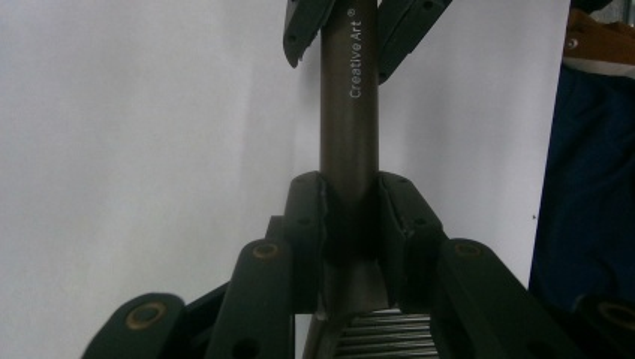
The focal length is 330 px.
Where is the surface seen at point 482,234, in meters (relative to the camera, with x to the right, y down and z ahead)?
(0.078, 0.026, 0.153)

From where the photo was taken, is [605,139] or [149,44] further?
[605,139]

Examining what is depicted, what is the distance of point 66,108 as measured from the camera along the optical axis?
13.0cm

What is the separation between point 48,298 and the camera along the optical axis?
0.126 meters

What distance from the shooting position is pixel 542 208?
0.244 metres

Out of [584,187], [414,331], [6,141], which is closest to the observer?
[414,331]

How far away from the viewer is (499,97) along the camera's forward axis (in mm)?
159

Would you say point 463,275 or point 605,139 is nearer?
point 463,275

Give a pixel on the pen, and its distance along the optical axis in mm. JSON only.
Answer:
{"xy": [348, 112], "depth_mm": 84}

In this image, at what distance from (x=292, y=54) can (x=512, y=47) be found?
12.0 centimetres

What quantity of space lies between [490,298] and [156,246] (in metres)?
0.124

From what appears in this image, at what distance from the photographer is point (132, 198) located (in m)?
0.133

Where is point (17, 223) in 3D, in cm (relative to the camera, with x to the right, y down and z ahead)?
(-11.7, 1.7, 12.6)

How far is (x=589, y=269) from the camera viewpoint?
24.1 cm

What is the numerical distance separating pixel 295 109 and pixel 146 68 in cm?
6.5

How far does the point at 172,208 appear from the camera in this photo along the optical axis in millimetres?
135

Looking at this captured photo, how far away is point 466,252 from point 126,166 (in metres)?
0.129

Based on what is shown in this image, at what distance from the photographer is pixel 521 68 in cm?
16.2
